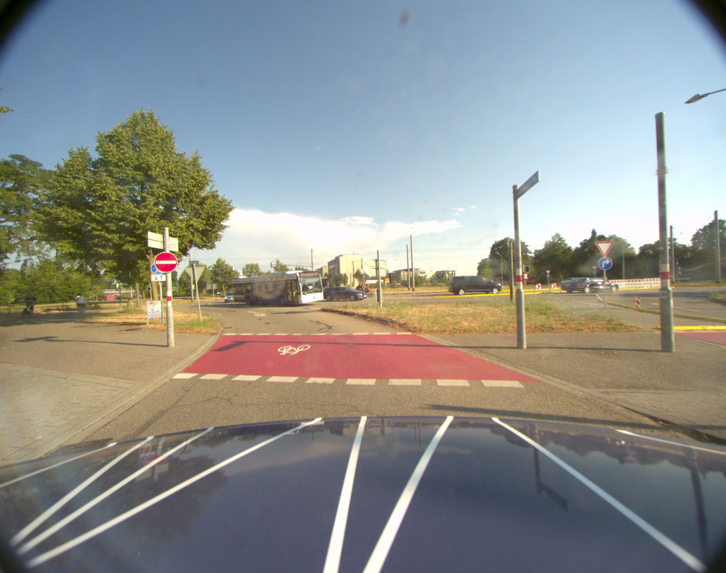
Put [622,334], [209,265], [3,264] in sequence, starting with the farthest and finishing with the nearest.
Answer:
1. [209,265]
2. [3,264]
3. [622,334]

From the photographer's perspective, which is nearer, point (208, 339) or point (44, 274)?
point (208, 339)

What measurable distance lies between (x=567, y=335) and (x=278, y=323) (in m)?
11.3

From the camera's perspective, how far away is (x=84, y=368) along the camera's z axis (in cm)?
607

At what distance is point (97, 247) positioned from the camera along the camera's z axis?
12673 mm

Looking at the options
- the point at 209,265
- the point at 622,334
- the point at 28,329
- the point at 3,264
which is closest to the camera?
the point at 622,334

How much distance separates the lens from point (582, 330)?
24.0 ft

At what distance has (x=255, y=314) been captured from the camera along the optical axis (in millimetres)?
17743

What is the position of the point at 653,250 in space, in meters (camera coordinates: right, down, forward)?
(85.80, -11.51, 75.73)

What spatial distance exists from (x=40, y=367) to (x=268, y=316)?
971cm

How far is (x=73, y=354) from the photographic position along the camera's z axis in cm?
744

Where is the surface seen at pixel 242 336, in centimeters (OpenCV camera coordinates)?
(-459, 176, 957)

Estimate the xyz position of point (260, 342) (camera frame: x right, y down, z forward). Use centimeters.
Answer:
(-333, 170, 819)

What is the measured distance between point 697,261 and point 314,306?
4478 inches

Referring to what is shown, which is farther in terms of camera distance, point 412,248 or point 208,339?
point 412,248

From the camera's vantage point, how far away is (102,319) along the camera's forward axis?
17009 millimetres

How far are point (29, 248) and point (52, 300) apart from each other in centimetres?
4871

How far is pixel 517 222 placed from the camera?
539 centimetres

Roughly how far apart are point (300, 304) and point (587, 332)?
17.7 metres

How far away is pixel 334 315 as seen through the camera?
48.1 ft

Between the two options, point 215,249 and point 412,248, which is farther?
point 412,248

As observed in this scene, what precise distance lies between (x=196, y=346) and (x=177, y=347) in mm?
515

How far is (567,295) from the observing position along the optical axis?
21.7m
